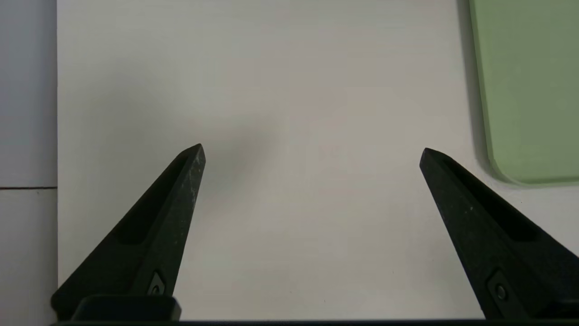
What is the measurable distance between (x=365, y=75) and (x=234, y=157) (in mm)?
153

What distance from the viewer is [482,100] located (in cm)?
27.8

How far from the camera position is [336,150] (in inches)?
11.23

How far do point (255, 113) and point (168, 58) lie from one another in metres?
0.109

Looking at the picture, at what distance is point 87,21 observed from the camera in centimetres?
30.7

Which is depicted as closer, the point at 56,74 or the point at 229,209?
the point at 229,209

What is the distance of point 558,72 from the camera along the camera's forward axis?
0.931 feet

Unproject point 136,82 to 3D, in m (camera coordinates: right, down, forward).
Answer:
(-0.157, -0.085, 0.298)

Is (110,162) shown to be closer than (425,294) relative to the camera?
No

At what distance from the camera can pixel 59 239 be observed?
0.285m

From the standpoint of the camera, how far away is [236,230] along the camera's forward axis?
0.922 feet

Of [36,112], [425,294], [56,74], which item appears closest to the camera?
[425,294]

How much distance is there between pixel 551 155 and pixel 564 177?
2.3 cm

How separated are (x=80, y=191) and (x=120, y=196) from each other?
0.137 feet

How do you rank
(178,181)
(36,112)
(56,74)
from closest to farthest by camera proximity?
(178,181) < (36,112) < (56,74)

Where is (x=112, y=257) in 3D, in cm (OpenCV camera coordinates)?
(-4.3, 2.2, 7.0)

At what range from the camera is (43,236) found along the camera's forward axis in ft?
0.946

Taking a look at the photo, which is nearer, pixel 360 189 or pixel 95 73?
pixel 360 189

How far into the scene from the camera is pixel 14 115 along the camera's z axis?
0.880 feet

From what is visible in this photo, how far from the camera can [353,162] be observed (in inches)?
11.16

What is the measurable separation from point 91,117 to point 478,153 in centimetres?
38.9

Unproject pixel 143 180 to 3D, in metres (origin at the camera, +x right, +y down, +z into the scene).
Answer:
(-0.145, 0.016, 0.288)

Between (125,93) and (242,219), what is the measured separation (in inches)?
6.99
